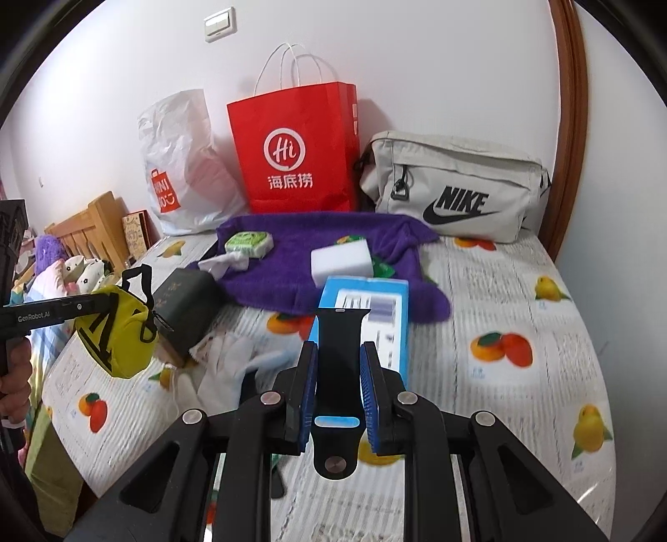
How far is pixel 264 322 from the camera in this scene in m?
0.315

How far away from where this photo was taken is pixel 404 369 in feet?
0.626

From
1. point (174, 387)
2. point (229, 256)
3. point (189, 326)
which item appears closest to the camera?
point (174, 387)

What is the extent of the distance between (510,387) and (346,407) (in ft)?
0.708

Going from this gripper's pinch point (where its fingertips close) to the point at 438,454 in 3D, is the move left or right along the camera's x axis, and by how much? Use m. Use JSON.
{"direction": "right", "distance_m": 0.025}

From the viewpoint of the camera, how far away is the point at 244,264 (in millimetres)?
389

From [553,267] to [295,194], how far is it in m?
0.520

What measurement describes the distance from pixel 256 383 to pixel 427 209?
37.3 centimetres

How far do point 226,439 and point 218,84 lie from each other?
2.308 ft

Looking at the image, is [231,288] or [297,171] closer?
[231,288]

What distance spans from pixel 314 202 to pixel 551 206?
57.2cm

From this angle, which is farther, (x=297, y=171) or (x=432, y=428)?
(x=297, y=171)

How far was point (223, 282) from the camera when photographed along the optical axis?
0.324 meters

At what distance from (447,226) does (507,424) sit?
336 millimetres

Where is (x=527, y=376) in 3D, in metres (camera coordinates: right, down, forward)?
(0.210, 0.103, 0.216)

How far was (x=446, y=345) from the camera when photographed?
266 millimetres

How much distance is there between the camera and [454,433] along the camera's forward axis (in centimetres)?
6.5

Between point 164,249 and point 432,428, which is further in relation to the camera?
point 164,249

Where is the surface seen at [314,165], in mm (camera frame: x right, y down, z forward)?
(-44, -215, 429)

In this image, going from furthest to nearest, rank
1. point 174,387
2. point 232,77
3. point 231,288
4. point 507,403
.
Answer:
point 232,77 → point 231,288 → point 174,387 → point 507,403

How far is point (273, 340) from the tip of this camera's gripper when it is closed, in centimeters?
18.5

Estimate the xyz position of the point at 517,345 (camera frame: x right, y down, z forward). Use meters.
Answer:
(0.215, 0.074, 0.248)

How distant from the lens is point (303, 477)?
172mm

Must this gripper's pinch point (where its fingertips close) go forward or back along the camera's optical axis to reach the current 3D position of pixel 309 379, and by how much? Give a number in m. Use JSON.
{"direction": "back", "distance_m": 0.039}

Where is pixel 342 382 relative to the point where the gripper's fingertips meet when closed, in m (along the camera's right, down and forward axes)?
(0.000, 0.007, -0.021)

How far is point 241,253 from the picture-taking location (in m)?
0.383

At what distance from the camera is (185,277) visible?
0.981 feet
